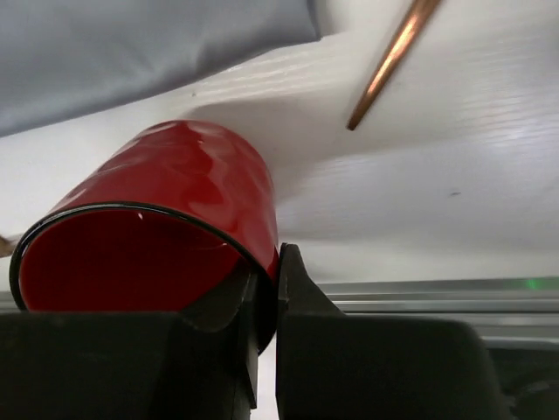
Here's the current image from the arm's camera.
Please tell me the depth of the surface at [91, 195] as seen from the camera. Measure in inches.
Estimated at 4.1 in.

Say the depth of the surface at [526, 125]. Measure in inches.
Roughly 5.6 in from the viewpoint.

Which sits closer to the camera, the surface at [47, 111] or the surface at [433, 128], in this frame?
Going with the surface at [433, 128].

Given 10 in, is the surface at [514, 155] nearer the camera than that?
yes

